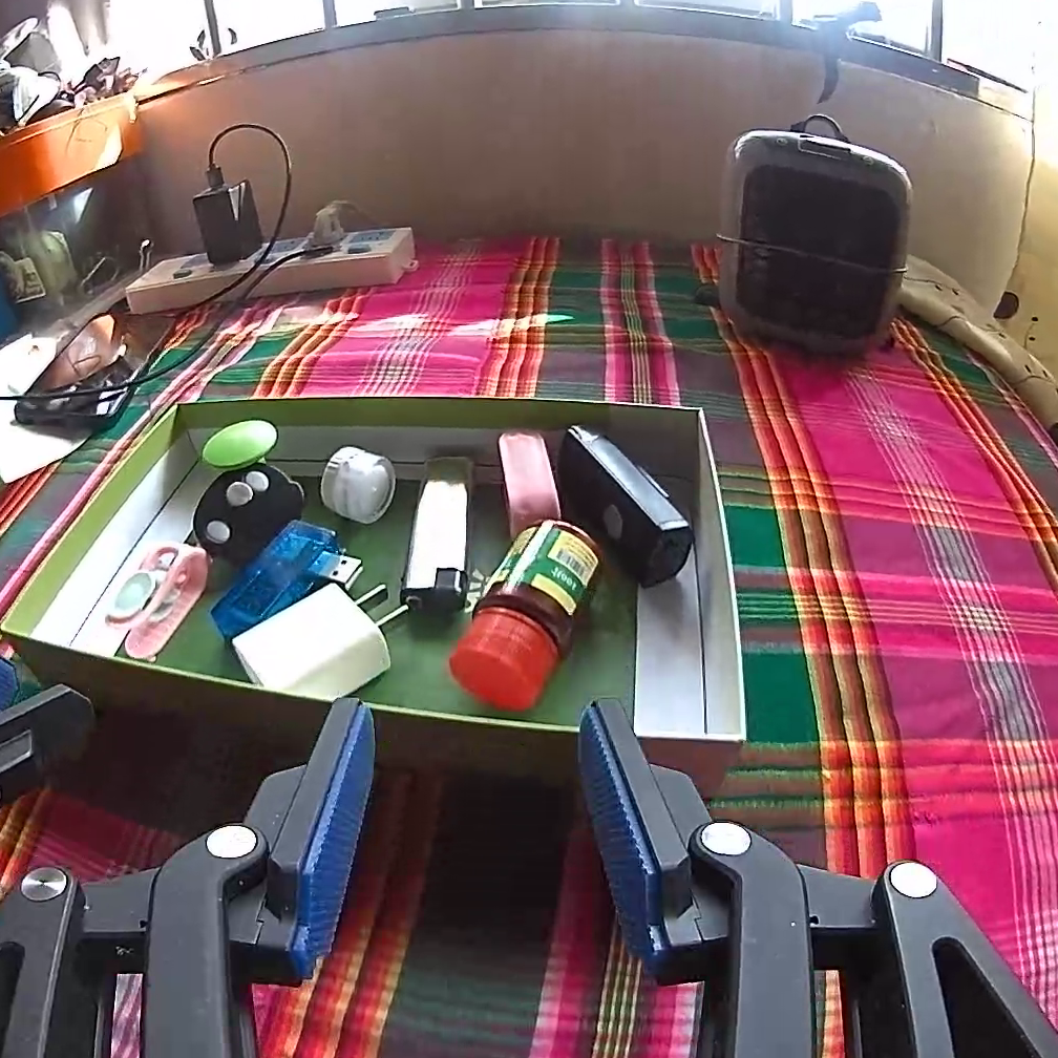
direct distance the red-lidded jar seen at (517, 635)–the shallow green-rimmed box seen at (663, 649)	6 cm
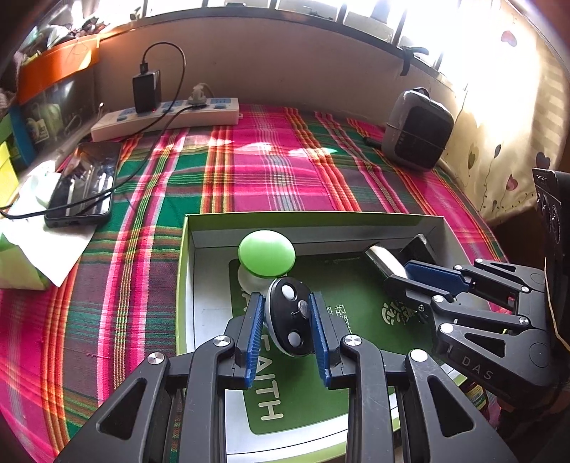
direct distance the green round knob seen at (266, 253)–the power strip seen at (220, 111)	26 cm
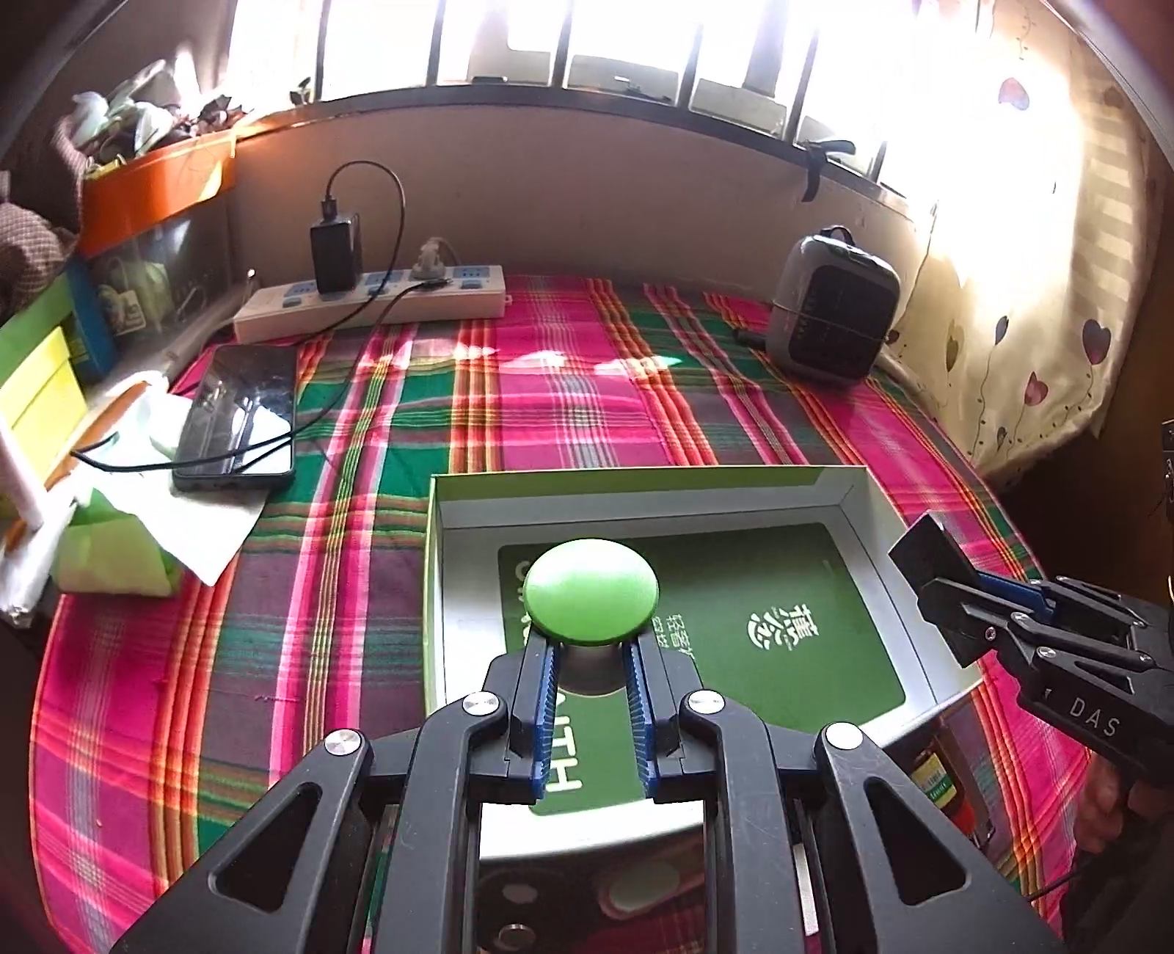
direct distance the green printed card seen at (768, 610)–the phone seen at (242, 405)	32 cm
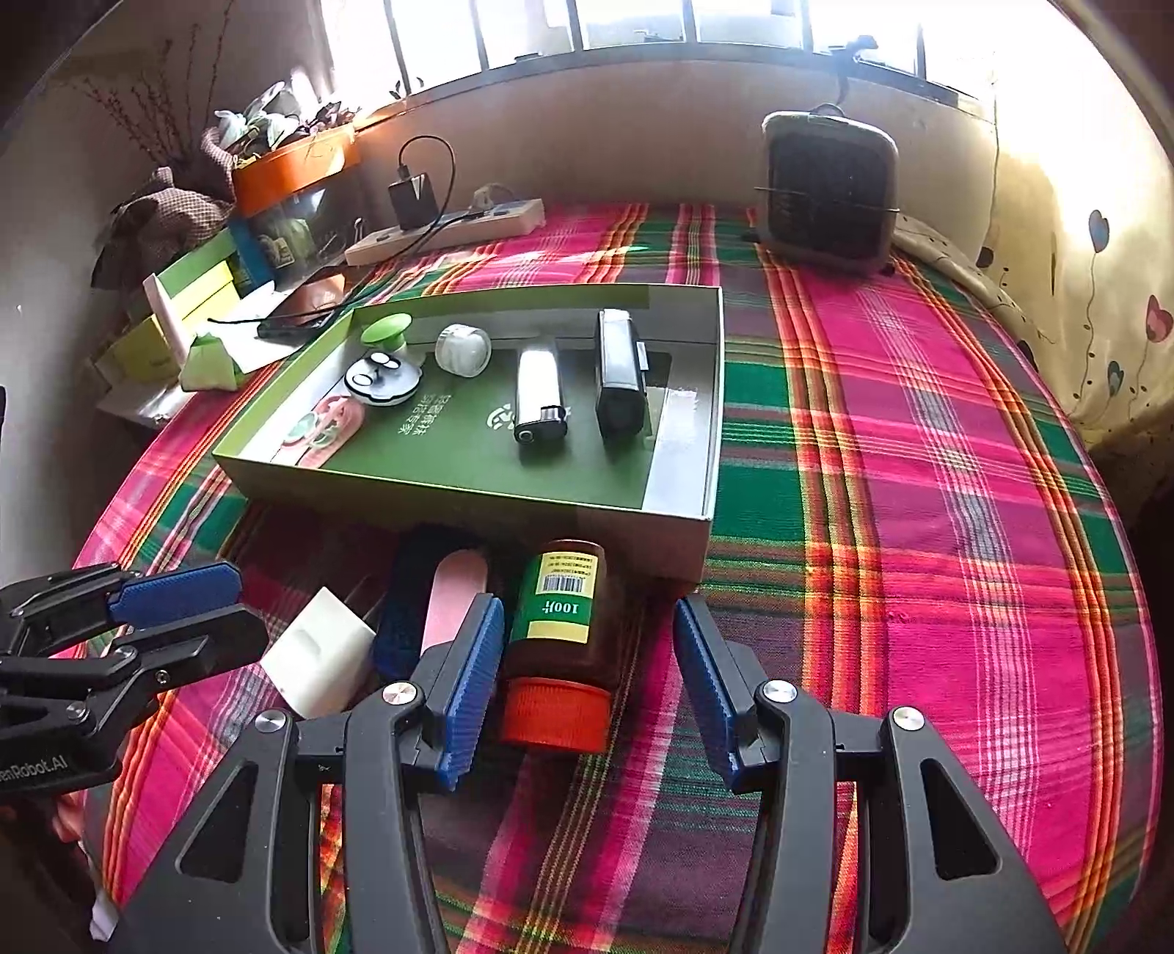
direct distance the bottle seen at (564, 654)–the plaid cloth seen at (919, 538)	14 cm
